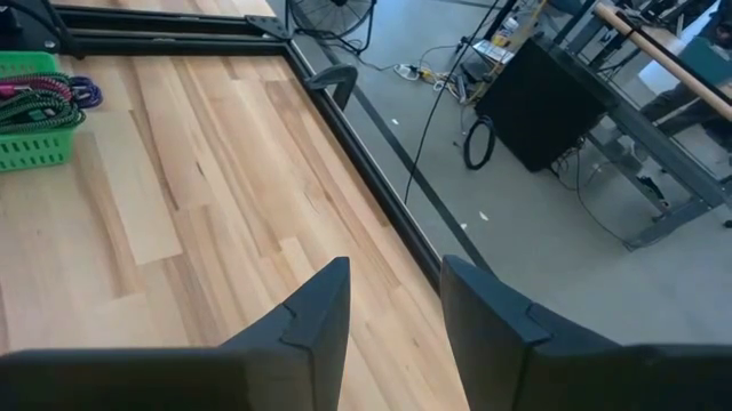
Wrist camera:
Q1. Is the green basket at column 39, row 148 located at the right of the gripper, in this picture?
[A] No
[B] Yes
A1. A

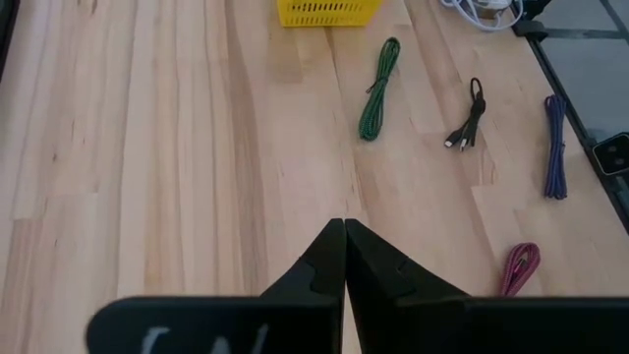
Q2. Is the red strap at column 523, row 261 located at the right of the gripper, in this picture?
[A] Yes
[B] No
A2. A

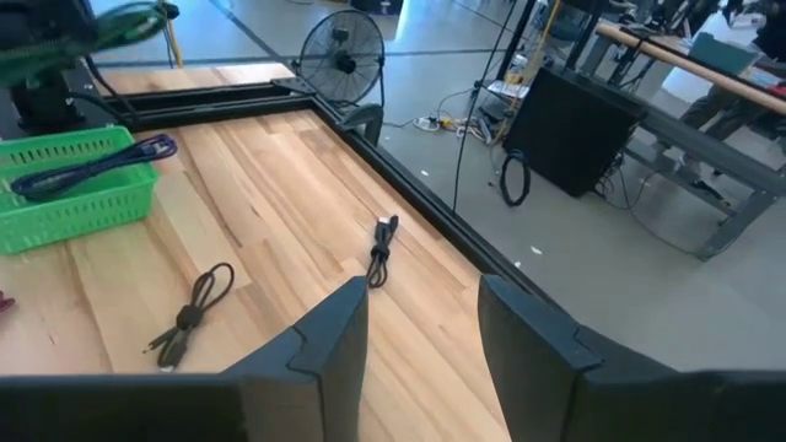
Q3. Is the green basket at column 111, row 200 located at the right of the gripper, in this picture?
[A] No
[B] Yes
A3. A

